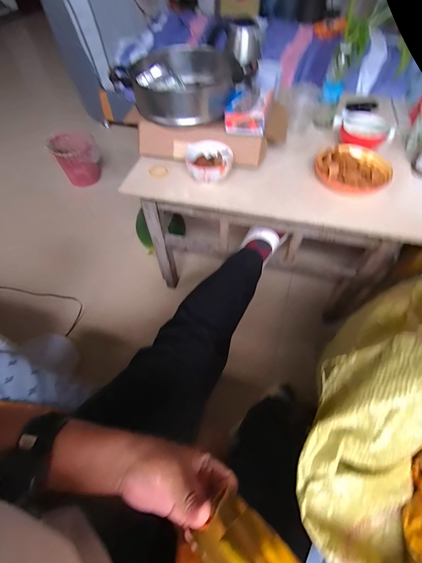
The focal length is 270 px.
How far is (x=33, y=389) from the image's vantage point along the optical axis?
550 mm

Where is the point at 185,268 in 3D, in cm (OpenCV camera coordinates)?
(-12.3, -6.1, 133.7)

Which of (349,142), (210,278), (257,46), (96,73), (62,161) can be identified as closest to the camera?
(210,278)

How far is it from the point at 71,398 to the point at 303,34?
2.432 metres

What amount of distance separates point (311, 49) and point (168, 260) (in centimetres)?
162.2

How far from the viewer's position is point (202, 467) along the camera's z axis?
298 mm

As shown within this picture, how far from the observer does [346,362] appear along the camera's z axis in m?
0.302

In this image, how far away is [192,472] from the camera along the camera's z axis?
0.958 ft

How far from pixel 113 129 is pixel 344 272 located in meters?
1.937

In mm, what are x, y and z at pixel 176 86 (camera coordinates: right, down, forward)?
(-97, -548, 770)

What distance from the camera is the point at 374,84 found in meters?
1.449

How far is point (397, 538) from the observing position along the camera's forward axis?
0.281 meters

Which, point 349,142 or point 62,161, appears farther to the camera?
point 62,161

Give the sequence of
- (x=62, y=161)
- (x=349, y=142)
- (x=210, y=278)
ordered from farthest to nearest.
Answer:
(x=62, y=161) → (x=349, y=142) → (x=210, y=278)

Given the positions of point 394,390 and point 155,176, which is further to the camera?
point 155,176

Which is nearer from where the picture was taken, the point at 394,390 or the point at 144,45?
the point at 394,390

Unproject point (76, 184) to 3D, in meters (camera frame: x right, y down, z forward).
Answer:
(-0.849, -0.610, 1.731)

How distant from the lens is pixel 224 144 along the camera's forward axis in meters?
0.769

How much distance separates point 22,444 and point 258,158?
801mm

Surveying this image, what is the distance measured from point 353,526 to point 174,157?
87.4 centimetres

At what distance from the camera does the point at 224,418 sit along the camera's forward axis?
0.624m

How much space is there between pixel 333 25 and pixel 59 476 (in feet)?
8.161

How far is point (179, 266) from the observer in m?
1.341
